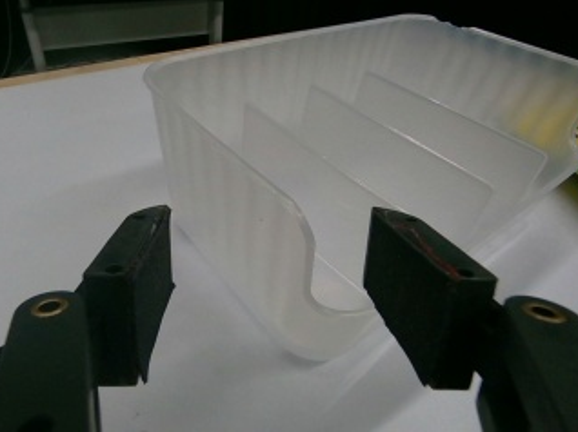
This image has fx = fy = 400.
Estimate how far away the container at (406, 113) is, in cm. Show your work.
True size ≈ 24.5 cm
Edges: (177, 223), (573, 138)
Size in the image = sqrt((573 - 177)^2 + (223 - 138)^2) = 405 px
Distance from the camera = focal length * true size / size in the image = 400 * 24.5 / 405 = 24.2 cm
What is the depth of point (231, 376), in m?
0.173
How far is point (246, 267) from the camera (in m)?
0.173
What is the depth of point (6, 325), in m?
0.182
